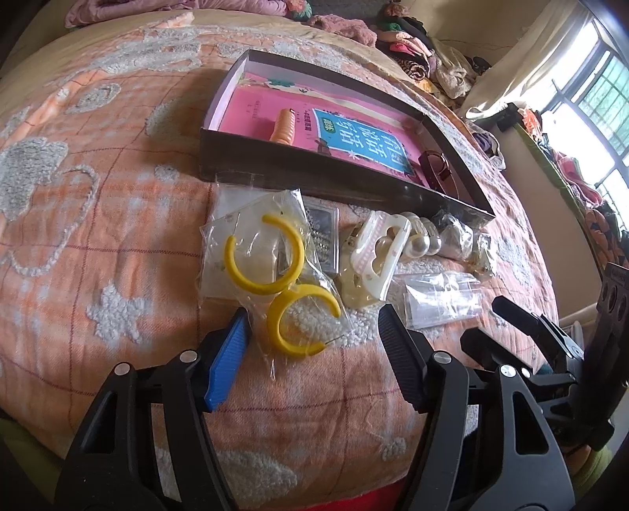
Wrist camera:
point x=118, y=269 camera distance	9.9cm
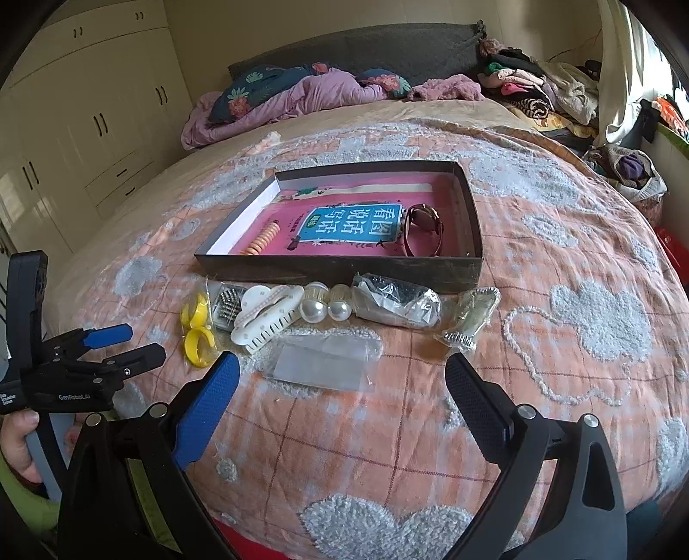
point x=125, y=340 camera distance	20.8cm
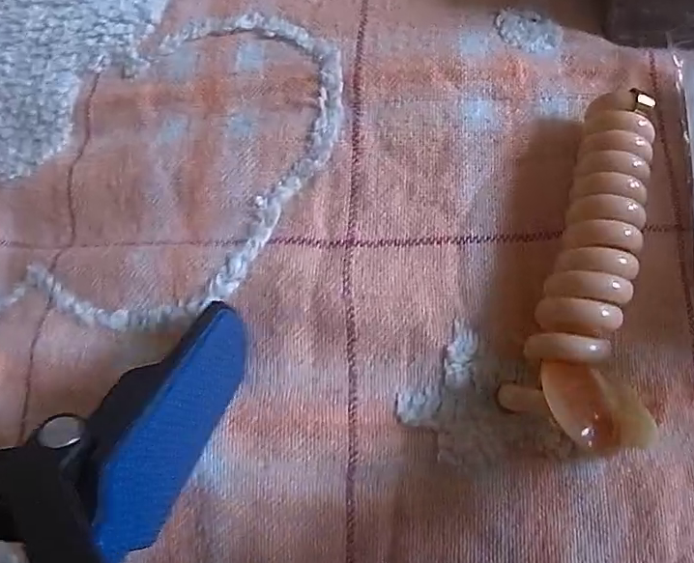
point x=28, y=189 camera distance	14.9cm
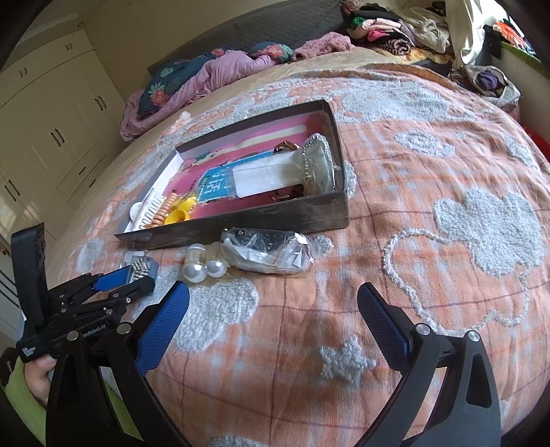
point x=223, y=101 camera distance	78.5cm
